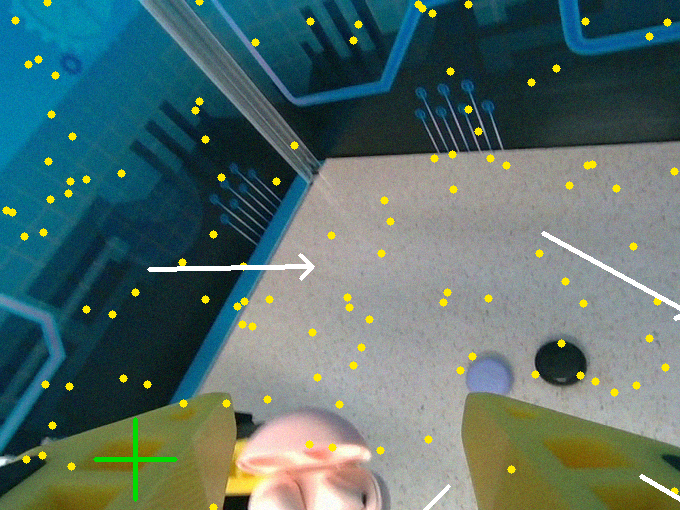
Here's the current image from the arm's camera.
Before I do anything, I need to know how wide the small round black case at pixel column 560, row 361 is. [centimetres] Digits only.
4.8
